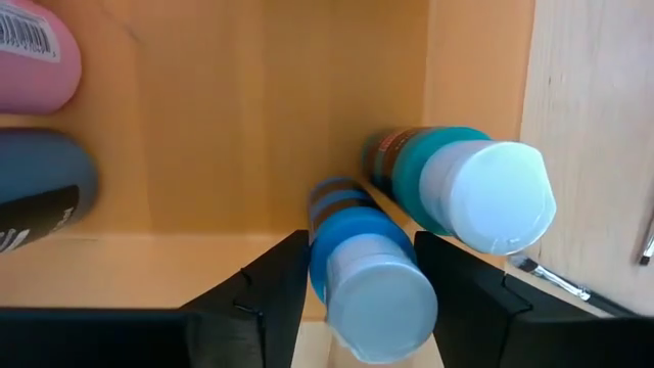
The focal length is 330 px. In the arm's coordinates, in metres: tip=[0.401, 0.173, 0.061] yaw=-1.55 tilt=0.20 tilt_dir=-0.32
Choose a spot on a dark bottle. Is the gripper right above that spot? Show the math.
Dark bottle: at (41, 199)
Where the gripper would land: (360, 245)
Error right in the image ≈ -0.118 m
Error up in the image ≈ 0.012 m
Image right, in the arm's axes = (cos(yaw), sin(yaw)) = (cos(-1.55), sin(-1.55)) = (0.021, -1.000)
Image up, in the arm's axes = (-sin(yaw), cos(yaw)) = (1.000, 0.021)
Move = error right × image right + error up × image up = -0.118 × (0.021, -1.000) + 0.012 × (1.000, 0.021) = (0.010, 0.118) m
Goal = tip + move = (0.401, 0.173) + (0.010, 0.118) = (0.411, 0.291) m
Length of the move = √(0.010² + 0.118²) = 0.118 m
Lined up (within 0.02 m)? 0.118 ≥ 0.02, so no
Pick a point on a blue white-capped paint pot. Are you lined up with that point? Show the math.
Blue white-capped paint pot: at (367, 268)
Where the gripper would land: (360, 245)
Error right in the image ≈ -0.004 m
Error up in the image ≈ 0.007 m (as if seen from straight overhead; perspective puts the point's pixel below the landing spot)
Image right, in the arm's axes = (cos(yaw), sin(yaw)) = (cos(-1.55), sin(-1.55)) = (0.021, -1.000)
Image up, in the arm's axes = (-sin(yaw), cos(yaw)) = (1.000, 0.021)
Move = error right × image right + error up × image up = -0.004 × (0.021, -1.000) + 0.007 × (1.000, 0.021) = (0.007, 0.004) m
Goal = tip + move = (0.401, 0.173) + (0.007, 0.004) = (0.408, 0.177) m
Length of the move = √(0.007² + 0.004²) = 0.008 m
Lined up (within 0.02 m)? 0.008 < 0.02, so yes
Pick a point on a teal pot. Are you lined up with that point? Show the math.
Teal pot: at (460, 184)
Where the gripper would land: (360, 245)
Error right in the image ≈ 0.017 m
Error up in the image ≈ 0.026 m
Image right, in the arm's axes = (cos(yaw), sin(yaw)) = (cos(-1.55), sin(-1.55)) = (0.021, -1.000)
Image up, in the arm's axes = (-sin(yaw), cos(yaw)) = (1.000, 0.021)
Move = error right × image right + error up × image up = 0.017 × (0.021, -1.000) + 0.026 × (1.000, 0.021) = (0.026, -0.016) m
Goal = tip + move = (0.401, 0.173) + (0.026, -0.016) = (0.427, 0.157) m
Length of the move = √(0.026² + (-0.016)²) = 0.031 m
Lined up (within 0.02 m)? 0.031 ≥ 0.02, so no
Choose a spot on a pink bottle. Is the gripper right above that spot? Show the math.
Pink bottle: at (31, 61)
Where the gripper would land: (360, 245)
Error right in the image ≈ -0.119 m
Error up in the image ≈ 0.063 m
Image right, in the arm's axes = (cos(yaw), sin(yaw)) = (cos(-1.55), sin(-1.55)) = (0.021, -1.000)
Image up, in the arm's axes = (-sin(yaw), cos(yaw)) = (1.000, 0.021)
Move = error right × image right + error up × image up = -0.119 × (0.021, -1.000) + 0.063 × (1.000, 0.021) = (0.061, 0.120) m
Goal = tip + move = (0.401, 0.173) + (0.061, 0.120) = (0.462, 0.293) m
Length of the move = √(0.061² + 0.120²) = 0.135 m
Lined up (within 0.02 m)? 0.135 ≥ 0.02, so no
